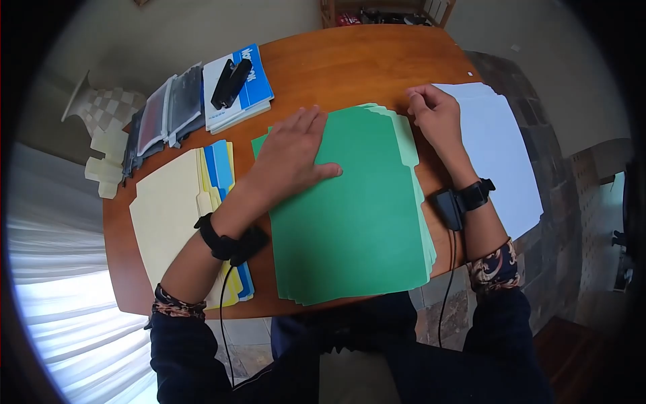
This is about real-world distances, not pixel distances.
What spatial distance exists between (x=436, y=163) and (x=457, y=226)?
115 mm

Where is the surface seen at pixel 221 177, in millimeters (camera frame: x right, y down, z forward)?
(-188, -58, 343)

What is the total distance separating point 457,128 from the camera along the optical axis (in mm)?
246

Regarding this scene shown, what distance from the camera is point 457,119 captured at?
24.2 centimetres

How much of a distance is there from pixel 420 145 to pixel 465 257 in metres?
0.21

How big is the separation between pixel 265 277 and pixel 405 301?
35.4 cm

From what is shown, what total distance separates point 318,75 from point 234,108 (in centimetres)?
17.7

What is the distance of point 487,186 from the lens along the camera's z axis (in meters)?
0.24

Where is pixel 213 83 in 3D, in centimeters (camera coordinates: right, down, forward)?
(-24.2, -27.5, 34.2)

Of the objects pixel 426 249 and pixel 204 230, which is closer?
pixel 204 230

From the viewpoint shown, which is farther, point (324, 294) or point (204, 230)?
point (324, 294)

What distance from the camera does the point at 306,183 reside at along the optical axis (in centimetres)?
26.9

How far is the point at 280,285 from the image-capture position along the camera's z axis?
314 millimetres

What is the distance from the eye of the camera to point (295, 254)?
316 millimetres

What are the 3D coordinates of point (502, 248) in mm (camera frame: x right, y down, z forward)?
(281, 61, 229)

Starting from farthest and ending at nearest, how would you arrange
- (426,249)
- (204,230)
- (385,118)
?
(385,118)
(426,249)
(204,230)

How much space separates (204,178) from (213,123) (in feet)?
0.36

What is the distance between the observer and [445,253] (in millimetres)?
304

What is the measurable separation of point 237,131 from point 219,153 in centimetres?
5.5

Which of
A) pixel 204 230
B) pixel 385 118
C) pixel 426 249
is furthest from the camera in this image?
pixel 385 118

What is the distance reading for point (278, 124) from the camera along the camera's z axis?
28.6 centimetres

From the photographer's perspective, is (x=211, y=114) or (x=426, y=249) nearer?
(x=426, y=249)

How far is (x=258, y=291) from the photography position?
0.32 metres
